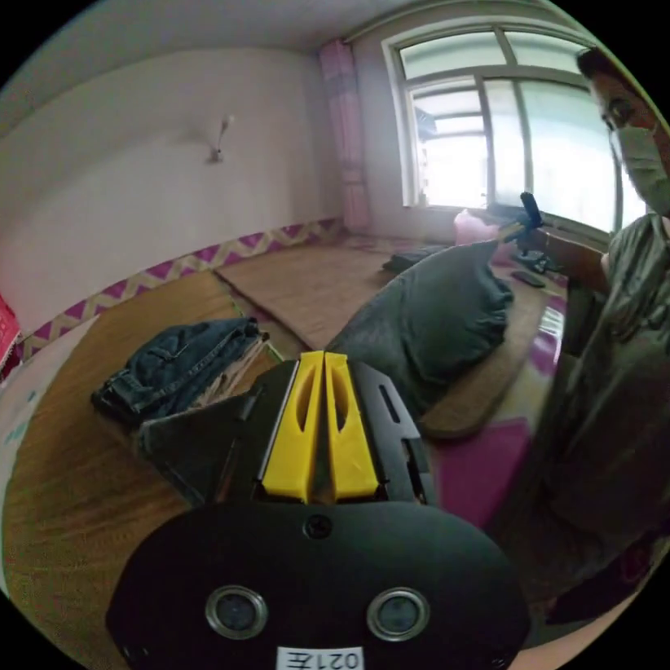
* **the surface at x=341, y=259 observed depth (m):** 1.45
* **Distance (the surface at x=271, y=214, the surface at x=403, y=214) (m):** 1.27
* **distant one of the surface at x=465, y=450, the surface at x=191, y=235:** surface at x=191, y=235
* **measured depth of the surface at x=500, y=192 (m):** 1.35
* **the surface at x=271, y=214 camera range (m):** 2.03
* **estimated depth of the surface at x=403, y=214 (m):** 2.00
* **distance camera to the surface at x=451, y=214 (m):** 1.69
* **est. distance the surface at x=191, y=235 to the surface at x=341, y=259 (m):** 1.33
